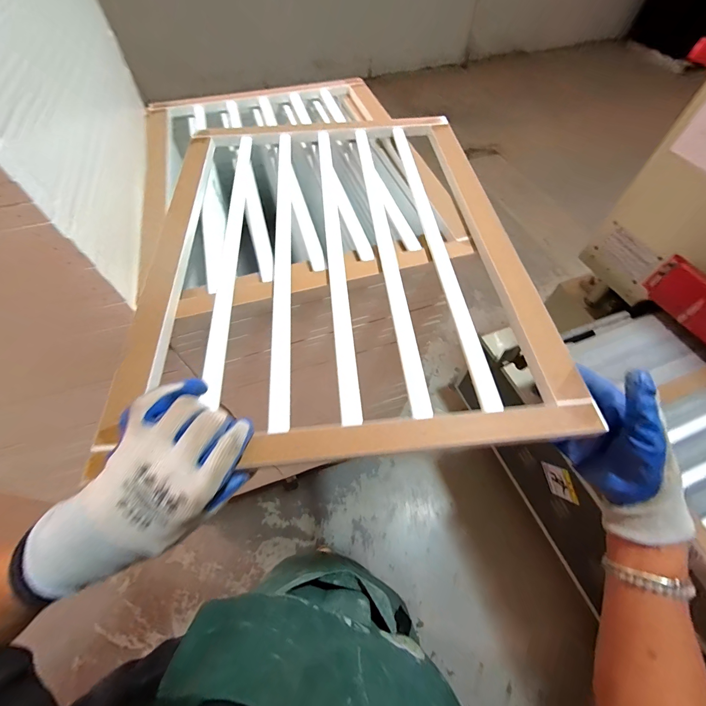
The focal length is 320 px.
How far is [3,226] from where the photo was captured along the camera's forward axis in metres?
0.285

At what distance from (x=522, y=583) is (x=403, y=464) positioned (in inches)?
25.25

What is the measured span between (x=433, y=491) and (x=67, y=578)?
4.683ft

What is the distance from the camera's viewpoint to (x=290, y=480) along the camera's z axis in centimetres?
141.9

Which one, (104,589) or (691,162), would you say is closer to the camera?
(691,162)

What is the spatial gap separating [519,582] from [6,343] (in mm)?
1717

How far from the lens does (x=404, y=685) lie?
261mm

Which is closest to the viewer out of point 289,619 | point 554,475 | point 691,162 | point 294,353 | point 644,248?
point 289,619

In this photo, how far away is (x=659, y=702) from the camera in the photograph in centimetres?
28.0

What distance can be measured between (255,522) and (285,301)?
53.96 inches

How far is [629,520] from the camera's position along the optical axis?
0.321 m

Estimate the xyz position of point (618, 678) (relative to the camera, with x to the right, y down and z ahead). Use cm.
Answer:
(24.6, 30.2, 30.0)

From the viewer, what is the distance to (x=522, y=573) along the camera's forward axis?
4.309 ft

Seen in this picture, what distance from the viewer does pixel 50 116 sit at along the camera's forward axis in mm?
332

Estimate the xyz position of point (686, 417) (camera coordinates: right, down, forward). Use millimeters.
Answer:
(701, 136, 681)

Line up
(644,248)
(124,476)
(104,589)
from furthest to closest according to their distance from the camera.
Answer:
(104,589) → (644,248) → (124,476)

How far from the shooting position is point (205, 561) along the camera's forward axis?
1.365m

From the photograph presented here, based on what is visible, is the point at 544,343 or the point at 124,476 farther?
the point at 544,343

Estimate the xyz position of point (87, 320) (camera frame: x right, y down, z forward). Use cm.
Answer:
(-32.8, -4.0, 39.9)

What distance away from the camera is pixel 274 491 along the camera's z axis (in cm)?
148.2

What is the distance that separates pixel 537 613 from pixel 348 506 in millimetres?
804

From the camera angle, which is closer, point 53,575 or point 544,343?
point 53,575

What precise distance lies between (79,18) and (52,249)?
44.2cm
